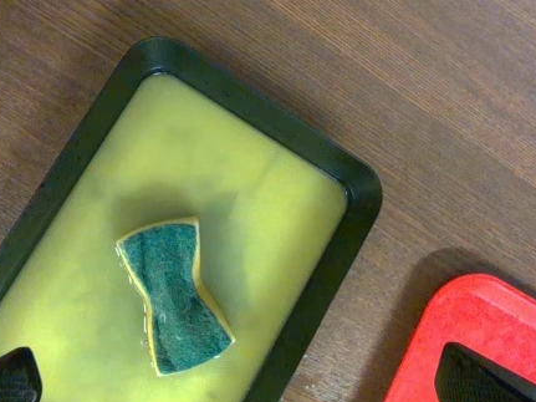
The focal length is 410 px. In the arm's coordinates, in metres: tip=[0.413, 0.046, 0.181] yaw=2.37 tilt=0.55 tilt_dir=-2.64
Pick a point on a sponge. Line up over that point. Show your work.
Sponge: at (188, 331)
Where the gripper would land: (193, 297)
Error right in the picture ≈ -0.002 m
Error up in the picture ≈ -0.020 m
Picture right, in the arm's axes = (cos(yaw), sin(yaw)) = (cos(2.37), sin(2.37)) = (-0.717, 0.697)
Picture up, in the arm's axes = (-sin(yaw), cos(yaw)) = (-0.697, -0.717)
Move = error right × picture right + error up × picture up = -0.002 × (-0.717, 0.697) + (-0.020) × (-0.697, -0.717) = (0.015, 0.013) m
New position = tip + move = (0.413, 0.046) + (0.015, 0.013) = (0.428, 0.059) m
Distance to move = √(0.015² + 0.013²) = 0.01985 m
Lined up to begin with (within 0.02 m)? 0.01985 < 0.02, so yes
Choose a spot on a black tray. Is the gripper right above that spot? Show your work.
Black tray: at (158, 55)
Where the gripper would land: (193, 297)
Error right in the picture ≈ -0.025 m
Error up in the picture ≈ 0.155 m
Picture right, in the arm's axes = (cos(yaw), sin(yaw)) = (cos(2.37), sin(2.37)) = (-0.717, 0.697)
Picture up, in the arm's axes = (-sin(yaw), cos(yaw)) = (-0.697, -0.717)
Move = error right × picture right + error up × picture up = -0.025 × (-0.717, 0.697) + 0.155 × (-0.697, -0.717) = (-0.090, -0.129) m
New position = tip + move = (0.413, 0.046) + (-0.090, -0.129) = (0.323, -0.083) m
Distance to move = √((-0.090)² + (-0.129)²) = 0.157 m
Lined up (within 0.02 m)? 0.157 ≥ 0.02, so no
